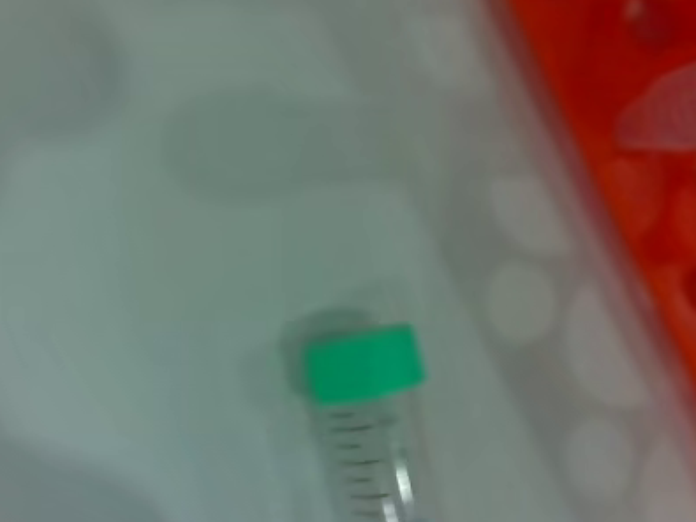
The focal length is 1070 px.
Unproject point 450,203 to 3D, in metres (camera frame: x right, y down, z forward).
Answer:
(0.021, -0.012, 0.222)

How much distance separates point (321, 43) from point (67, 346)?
3.06 inches

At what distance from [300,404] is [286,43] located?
0.231ft

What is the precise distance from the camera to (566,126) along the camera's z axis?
0.236 m

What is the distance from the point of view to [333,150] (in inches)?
8.37

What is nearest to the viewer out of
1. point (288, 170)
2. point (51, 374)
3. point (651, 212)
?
point (51, 374)

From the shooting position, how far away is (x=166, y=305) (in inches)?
7.68

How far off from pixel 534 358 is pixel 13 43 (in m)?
0.121

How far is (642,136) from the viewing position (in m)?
0.222

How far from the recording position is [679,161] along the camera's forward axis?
234 millimetres

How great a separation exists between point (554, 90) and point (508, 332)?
50 millimetres

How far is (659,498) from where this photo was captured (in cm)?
23.7

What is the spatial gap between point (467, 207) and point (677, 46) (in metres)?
0.052

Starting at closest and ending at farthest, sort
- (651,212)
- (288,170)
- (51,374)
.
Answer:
(51,374) < (288,170) < (651,212)

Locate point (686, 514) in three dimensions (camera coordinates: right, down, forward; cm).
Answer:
(7.3, 5.5, 24.0)

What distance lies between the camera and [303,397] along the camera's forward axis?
205 millimetres

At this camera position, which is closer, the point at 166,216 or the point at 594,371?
the point at 166,216

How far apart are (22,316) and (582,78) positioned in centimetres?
12.2

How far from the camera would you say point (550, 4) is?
0.736 feet

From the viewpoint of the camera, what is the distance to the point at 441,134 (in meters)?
0.223

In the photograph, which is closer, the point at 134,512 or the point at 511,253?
the point at 134,512

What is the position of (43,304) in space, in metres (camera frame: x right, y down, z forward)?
(-0.054, 0.008, 0.185)

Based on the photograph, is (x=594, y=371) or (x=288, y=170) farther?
(x=594, y=371)
